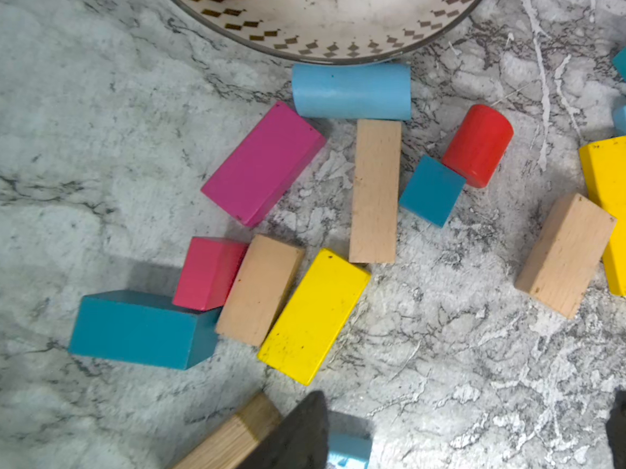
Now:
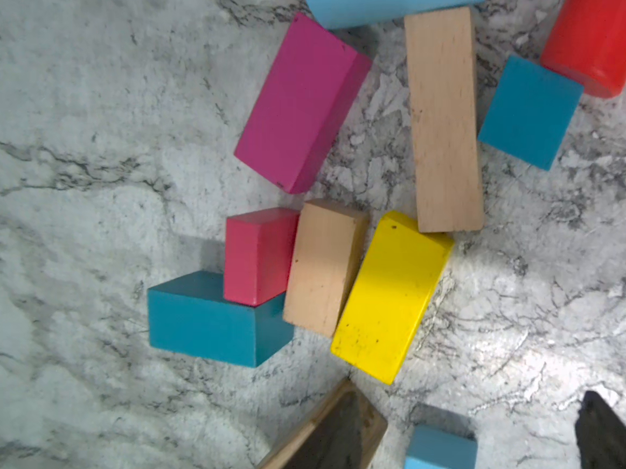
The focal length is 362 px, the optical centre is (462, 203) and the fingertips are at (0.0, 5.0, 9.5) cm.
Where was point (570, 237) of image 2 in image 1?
[453, 275]
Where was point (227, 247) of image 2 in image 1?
[186, 260]
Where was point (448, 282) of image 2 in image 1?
[363, 305]
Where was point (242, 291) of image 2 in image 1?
[193, 298]
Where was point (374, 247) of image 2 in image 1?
[311, 272]
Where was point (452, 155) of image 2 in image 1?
[379, 211]
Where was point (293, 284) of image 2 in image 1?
[232, 300]
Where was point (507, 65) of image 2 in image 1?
[420, 160]
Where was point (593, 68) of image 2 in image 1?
[471, 171]
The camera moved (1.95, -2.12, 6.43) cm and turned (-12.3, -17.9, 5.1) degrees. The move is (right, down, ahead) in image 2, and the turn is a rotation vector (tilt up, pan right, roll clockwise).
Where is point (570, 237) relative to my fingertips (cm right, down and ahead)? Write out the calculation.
In image 1: (453, 275)
Lens distortion: small, but non-square pixels can throw off triangulation
Depth by eye ≈ 14.3 cm
Right of the camera = (x - centre x) × depth / focal length = (570 - 462) × 14.3 / 362 = 4.3 cm
Down from the camera = (y - centre y) × depth / focal length = (237 - 203) × 14.3 / 362 = 1.3 cm
Offset = (right, down, depth) - fingertips = (4.3, 1.3, 14.3) - (0.0, 5.0, 9.5) = (4.3, -3.7, 4.8) cm
Would closing now pinch that exact spot? no
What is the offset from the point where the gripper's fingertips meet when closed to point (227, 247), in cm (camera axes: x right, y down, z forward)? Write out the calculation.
In image 1: (186, 260)
Lens distortion: small
Without the rotation = (186, 260) rotated by (12.3, 17.9, -5.1) degrees = (339, 194)
Shift in x = 339 - 227 = 112 px
Pixels from centre = 339 - 462 = -123 px
Depth = (focal length × move right - pixels from centre × move ahead) / shift = (362 × 1.95 - (-123) × 6.43) / 112 = (705.9 - (-790.89)) / 112 = 1496.79 / 112 = 13.4 cm
Right of the camera ≈ -8.8 cm
Down from the camera ≈ 1.5 cm
Offset = (right, down, depth) - fingertips = (-8.8, 1.5, 13.4) - (0.0, 5.0, 9.5) = (-8.8, -3.5, 3.9) cm
Would closing now pinch that exact spot? no
